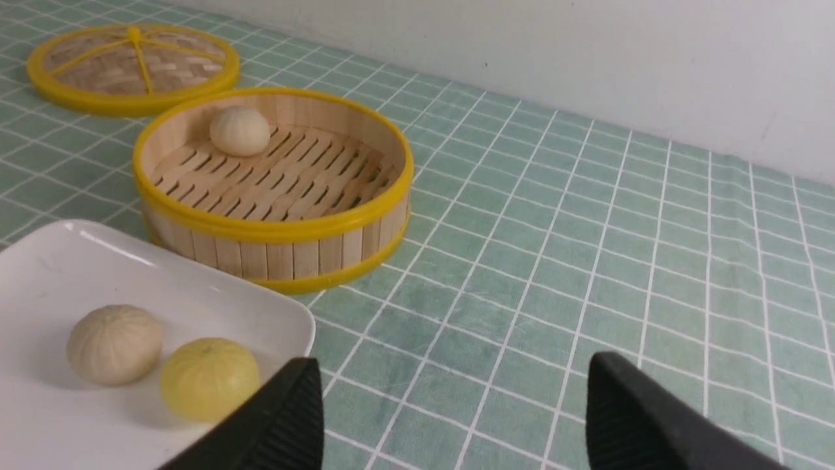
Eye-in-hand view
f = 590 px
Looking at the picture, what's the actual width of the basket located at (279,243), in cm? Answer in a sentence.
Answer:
The basket located at (279,243) measures 22.8 cm across.
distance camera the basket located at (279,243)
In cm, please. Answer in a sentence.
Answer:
The basket located at (279,243) sits 41.8 cm from the camera.
